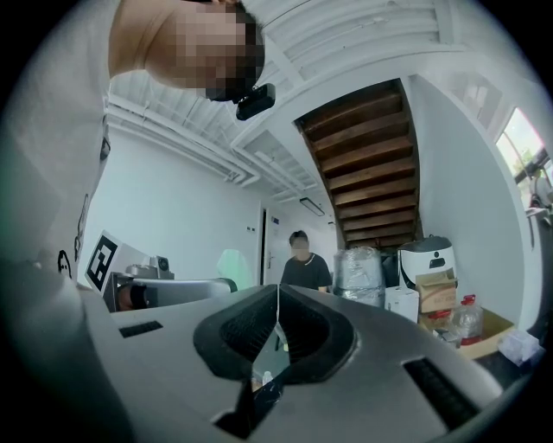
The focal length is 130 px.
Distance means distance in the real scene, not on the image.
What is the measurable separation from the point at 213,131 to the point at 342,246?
2.80 meters

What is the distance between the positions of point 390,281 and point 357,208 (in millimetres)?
1146

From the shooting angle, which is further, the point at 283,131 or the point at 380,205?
the point at 380,205

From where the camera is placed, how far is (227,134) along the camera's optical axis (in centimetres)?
160.5

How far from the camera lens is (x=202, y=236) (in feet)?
5.65

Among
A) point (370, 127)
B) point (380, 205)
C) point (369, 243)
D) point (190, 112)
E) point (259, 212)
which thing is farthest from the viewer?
point (259, 212)

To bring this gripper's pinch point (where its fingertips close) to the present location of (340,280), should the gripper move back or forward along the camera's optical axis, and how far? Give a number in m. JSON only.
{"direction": "forward", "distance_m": 1.147}

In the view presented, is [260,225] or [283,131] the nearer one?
[283,131]

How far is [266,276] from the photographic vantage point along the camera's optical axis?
2.42 metres

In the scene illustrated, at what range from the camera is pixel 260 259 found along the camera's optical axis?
244.2cm

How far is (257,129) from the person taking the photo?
1.32 m

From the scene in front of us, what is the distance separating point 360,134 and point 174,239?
8.344ft

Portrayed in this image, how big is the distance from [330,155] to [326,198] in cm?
208.6

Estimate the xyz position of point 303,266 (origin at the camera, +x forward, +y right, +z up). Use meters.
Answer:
(1.234, 0.285, -0.436)

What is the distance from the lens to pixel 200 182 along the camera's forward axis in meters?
1.79

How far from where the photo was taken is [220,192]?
2.04 m

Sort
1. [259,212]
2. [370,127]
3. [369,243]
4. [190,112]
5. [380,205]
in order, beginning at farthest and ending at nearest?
[259,212] → [369,243] → [380,205] → [190,112] → [370,127]

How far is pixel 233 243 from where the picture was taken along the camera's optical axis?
2.08 m

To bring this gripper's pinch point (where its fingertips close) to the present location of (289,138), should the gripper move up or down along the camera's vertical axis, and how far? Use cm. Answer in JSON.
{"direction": "up", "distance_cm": 109.0}

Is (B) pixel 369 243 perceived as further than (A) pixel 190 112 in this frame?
Yes

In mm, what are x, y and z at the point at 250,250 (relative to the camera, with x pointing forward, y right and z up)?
(2297, -443, -501)

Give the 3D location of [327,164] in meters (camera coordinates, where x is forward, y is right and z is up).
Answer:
(1.585, 0.693, 0.768)

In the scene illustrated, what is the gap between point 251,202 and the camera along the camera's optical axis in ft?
8.23

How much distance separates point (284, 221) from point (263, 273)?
1.29 m

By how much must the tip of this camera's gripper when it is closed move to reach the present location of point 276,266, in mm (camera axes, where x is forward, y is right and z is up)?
(2542, 33, -853)

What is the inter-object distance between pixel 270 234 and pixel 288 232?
0.62 meters

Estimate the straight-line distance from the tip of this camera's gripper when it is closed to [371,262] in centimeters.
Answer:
146.4
